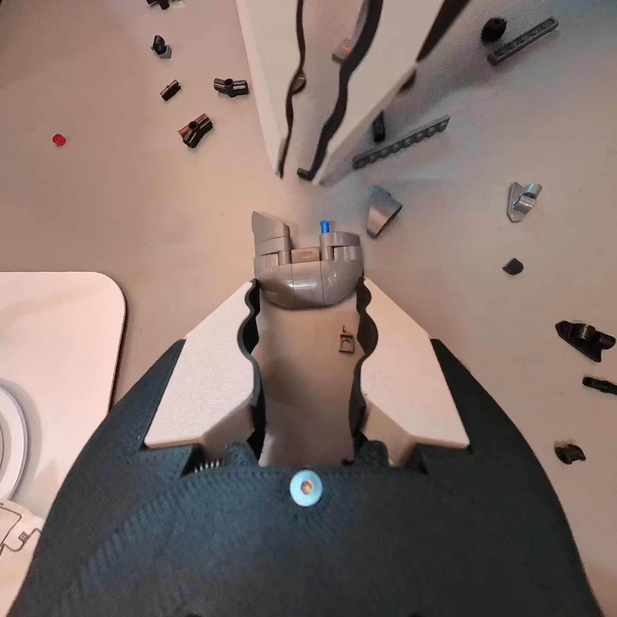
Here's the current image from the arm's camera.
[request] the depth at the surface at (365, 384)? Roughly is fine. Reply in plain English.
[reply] The surface at (365, 384) sits about 7 centimeters away.
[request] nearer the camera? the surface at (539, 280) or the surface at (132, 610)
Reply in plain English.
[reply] Pretty sure it's the surface at (132, 610).
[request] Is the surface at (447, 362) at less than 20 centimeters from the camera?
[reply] Yes
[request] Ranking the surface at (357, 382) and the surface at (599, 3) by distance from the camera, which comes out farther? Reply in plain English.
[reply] Farther: the surface at (599, 3)
